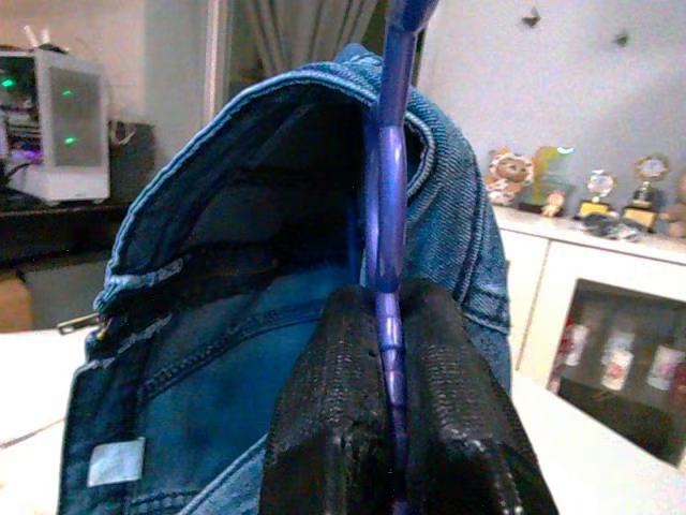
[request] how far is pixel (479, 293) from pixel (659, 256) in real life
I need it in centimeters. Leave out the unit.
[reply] 90.9
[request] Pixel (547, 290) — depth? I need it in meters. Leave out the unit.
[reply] 0.899
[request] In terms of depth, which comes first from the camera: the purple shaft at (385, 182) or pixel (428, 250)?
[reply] purple shaft at (385, 182)
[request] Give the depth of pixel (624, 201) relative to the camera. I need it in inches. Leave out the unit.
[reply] 40.3
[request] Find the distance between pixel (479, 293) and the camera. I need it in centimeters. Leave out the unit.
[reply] 11.8
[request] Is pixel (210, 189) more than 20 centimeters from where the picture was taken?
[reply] No
